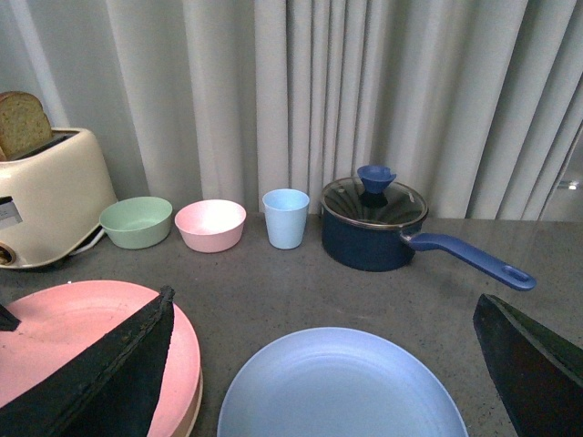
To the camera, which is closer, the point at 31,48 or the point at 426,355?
the point at 426,355

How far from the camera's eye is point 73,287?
1.401 ft

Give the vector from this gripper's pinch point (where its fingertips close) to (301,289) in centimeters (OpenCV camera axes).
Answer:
(0.7, 7.3, 42.1)

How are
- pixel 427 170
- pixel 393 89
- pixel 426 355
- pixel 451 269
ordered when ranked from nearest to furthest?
1. pixel 426 355
2. pixel 451 269
3. pixel 393 89
4. pixel 427 170

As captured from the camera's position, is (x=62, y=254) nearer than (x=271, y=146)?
Yes

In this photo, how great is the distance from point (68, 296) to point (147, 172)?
0.311 metres

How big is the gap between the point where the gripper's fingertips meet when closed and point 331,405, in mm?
309

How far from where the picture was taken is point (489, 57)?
22.16 inches

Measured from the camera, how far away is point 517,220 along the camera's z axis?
0.707 metres

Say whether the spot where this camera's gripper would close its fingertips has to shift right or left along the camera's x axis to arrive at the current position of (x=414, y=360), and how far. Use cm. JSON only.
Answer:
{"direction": "right", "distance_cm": 12.4}

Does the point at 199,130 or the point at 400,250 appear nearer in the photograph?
the point at 400,250

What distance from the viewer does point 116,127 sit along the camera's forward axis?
0.681 meters

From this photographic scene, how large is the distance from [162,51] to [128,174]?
263mm

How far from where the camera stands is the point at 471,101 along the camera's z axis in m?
0.609

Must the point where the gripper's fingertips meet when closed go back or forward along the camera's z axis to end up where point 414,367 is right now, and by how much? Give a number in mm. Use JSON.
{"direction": "forward", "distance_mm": 283}

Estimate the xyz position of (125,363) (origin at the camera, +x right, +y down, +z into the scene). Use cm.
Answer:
(-3.4, 2.9, 7.4)

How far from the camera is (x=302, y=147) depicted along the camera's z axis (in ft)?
2.122

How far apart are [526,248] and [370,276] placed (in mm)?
296

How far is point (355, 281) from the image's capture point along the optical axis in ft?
1.768

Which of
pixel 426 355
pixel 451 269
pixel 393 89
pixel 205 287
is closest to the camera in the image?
pixel 426 355

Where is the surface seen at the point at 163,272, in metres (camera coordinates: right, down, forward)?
(-0.193, 0.075, 0.545)

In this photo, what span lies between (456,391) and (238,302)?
28.2 cm

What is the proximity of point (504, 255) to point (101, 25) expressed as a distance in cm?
75.8

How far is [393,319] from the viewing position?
1.557 ft

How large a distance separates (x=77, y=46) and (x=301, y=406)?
2.116ft

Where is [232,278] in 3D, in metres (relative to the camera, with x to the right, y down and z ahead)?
(-0.087, 0.082, 0.538)

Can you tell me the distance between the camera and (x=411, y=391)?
1.212ft
